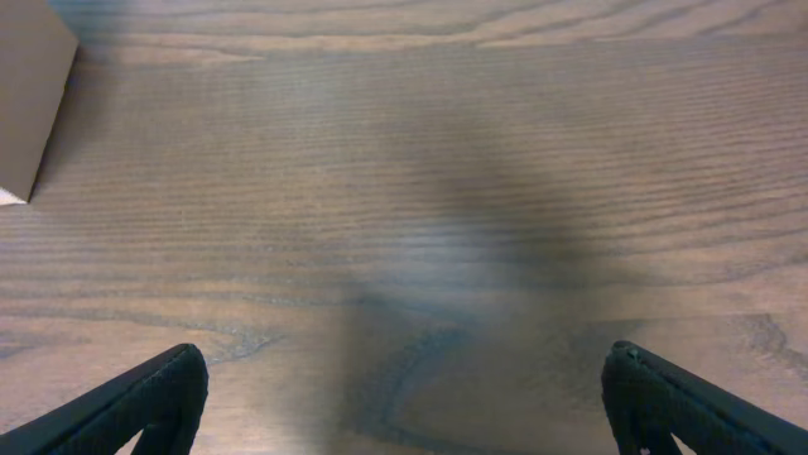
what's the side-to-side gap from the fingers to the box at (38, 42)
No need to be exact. Left: 216 mm.
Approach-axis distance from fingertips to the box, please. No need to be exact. About 191 mm.
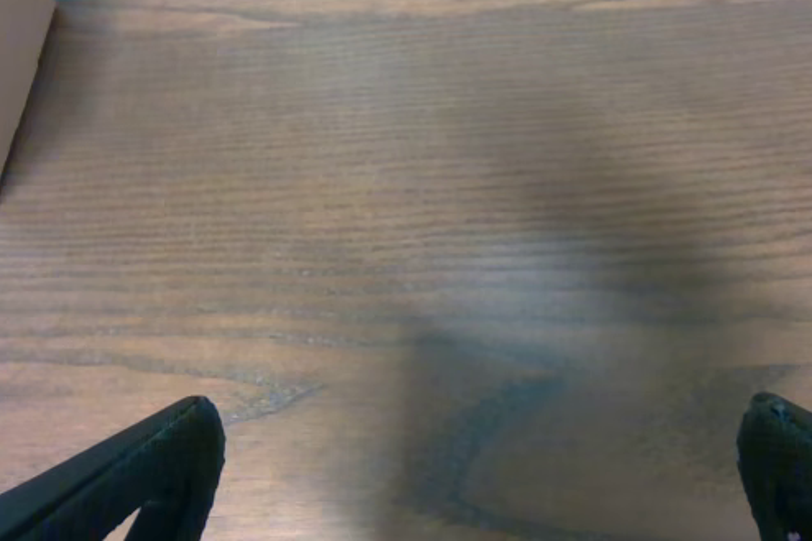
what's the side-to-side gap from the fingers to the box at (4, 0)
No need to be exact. Left: 220 mm.
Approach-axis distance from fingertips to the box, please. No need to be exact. About 196 mm.
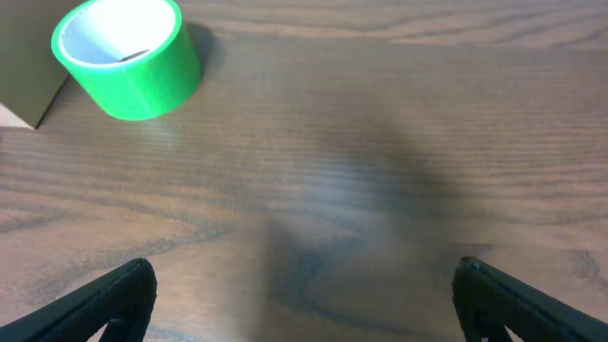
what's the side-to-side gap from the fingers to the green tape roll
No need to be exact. Left: 153 mm.
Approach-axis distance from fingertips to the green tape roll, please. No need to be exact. About 205 mm.
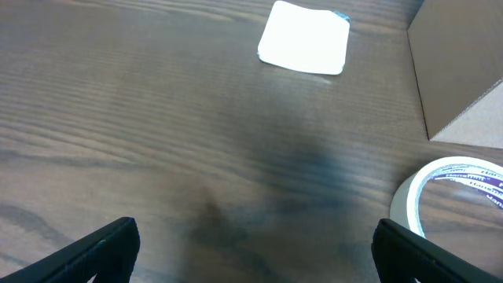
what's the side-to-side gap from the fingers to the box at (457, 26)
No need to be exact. Right: 144 mm.
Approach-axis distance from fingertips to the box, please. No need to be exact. About 126 mm.
